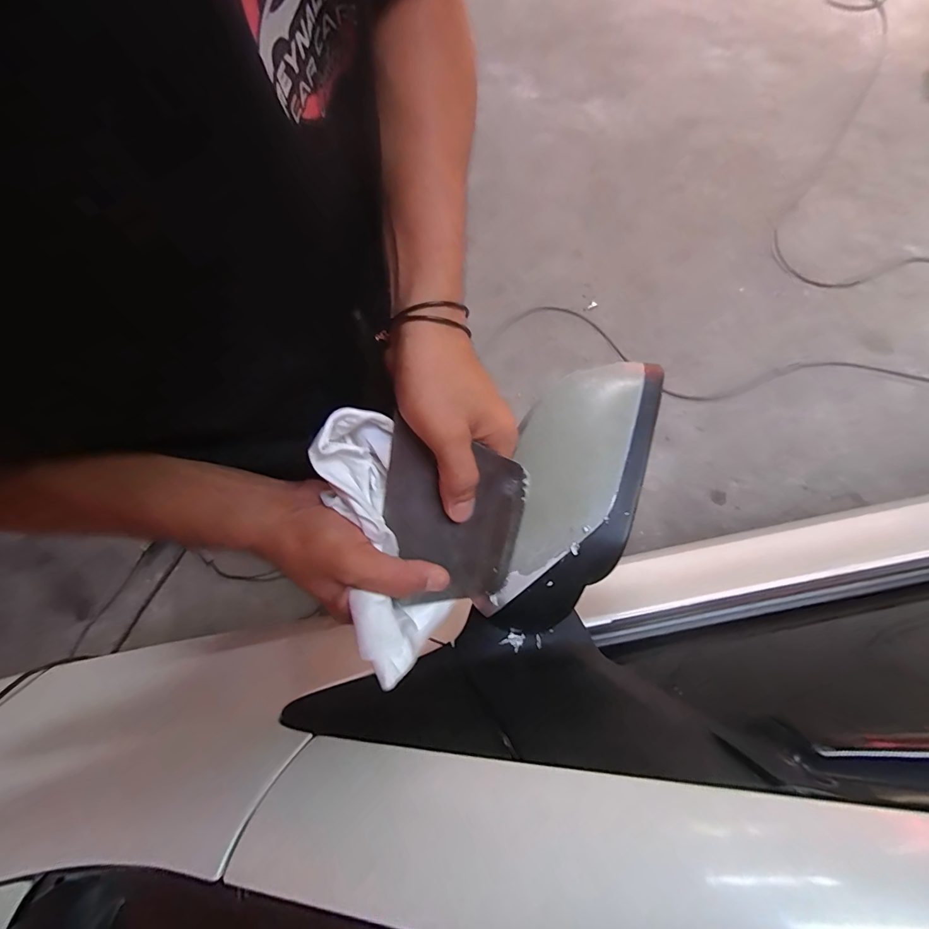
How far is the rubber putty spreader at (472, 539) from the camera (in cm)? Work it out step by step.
Edge pixels: (402, 419), (402, 604)
Actual size ≈ 12.9 cm
Apparent size = 604 − 419 = 185 px
Focal length ≈ 430 px
Depth = focal length × actual size ÷ apparent size = 430 × 12.9 ÷ 185 = 30.0 cm
